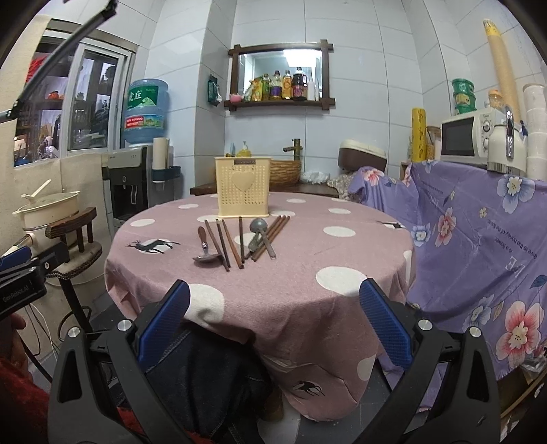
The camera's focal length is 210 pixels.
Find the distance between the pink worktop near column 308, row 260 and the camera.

Close to 318 millimetres.

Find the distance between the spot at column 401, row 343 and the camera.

Close to 61 millimetres.

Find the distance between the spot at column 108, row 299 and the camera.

Close to 949 millimetres.

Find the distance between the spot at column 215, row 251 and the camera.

Close to 338 millimetres.

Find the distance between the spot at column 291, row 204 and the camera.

Close to 717 millimetres.

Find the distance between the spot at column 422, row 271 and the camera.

Close to 711 millimetres.

